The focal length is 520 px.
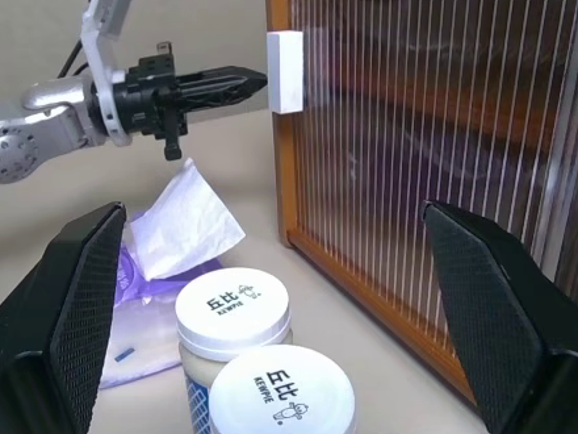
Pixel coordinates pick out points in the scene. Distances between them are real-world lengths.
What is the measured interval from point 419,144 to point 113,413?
0.769 feet

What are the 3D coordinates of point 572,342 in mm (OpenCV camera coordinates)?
(36, 16, 72)

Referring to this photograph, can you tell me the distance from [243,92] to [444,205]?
320 millimetres

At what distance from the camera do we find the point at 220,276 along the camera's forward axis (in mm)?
262

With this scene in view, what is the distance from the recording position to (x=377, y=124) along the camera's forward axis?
0.306 m

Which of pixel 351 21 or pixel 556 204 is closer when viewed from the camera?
pixel 556 204

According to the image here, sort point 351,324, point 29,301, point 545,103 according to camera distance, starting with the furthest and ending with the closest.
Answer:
point 351,324, point 545,103, point 29,301

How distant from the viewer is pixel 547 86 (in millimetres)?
208

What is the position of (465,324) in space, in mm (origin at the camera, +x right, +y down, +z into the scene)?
(30, 18, 94)

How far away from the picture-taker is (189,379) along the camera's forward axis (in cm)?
24.7

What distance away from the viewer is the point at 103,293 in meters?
0.091

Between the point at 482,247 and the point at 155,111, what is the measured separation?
329 millimetres

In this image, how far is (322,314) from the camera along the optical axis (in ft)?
1.254

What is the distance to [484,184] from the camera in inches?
9.87

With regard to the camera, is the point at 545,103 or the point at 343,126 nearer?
the point at 545,103

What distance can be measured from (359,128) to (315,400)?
182 mm

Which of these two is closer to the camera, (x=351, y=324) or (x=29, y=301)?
(x=29, y=301)

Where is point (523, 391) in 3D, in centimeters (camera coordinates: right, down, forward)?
(3.2, 2.4, 7.5)

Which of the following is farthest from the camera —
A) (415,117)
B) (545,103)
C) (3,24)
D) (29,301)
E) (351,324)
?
(3,24)

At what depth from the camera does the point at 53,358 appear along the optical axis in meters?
0.066

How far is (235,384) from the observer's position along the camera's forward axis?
7.85 inches

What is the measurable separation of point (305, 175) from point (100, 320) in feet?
1.048

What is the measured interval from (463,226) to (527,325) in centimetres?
2.5
